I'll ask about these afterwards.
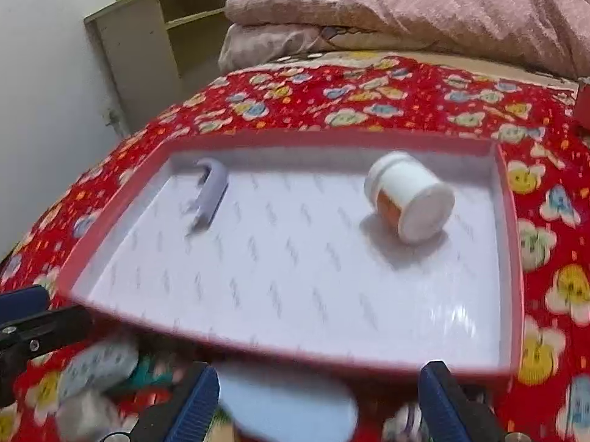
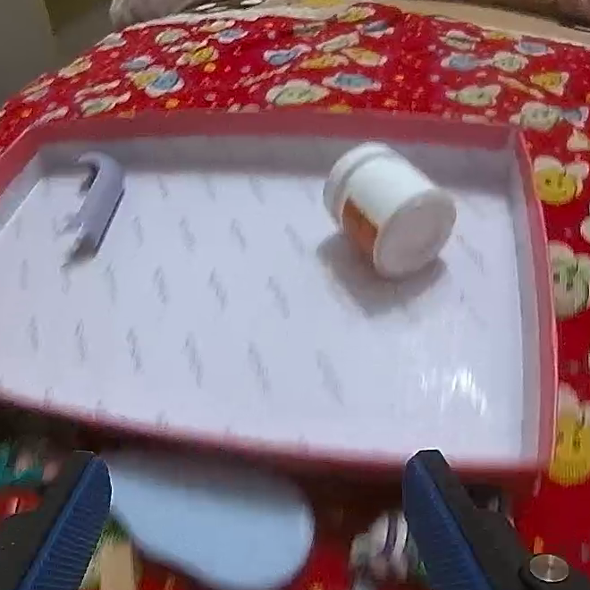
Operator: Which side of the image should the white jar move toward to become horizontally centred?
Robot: left
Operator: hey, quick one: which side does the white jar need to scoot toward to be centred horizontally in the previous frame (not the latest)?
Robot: left
